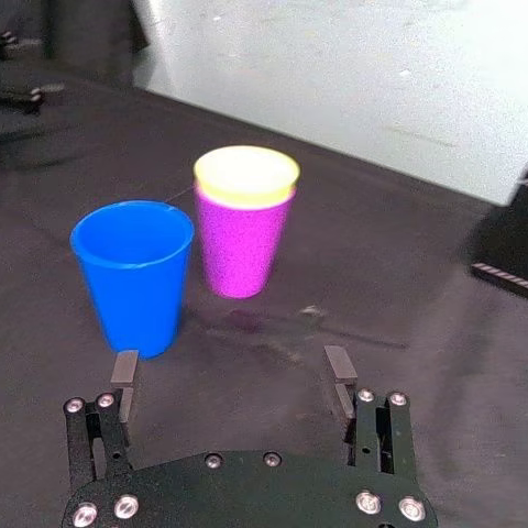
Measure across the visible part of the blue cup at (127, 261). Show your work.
Real span: about 9.3 cm
Opposite edges: (112, 349), (138, 201)
Apparent span = sqrt((138 - 112)^2 + (349 - 201)^2) = 150 px
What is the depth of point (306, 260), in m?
0.357
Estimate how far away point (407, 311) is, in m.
0.312
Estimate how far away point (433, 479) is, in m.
0.216
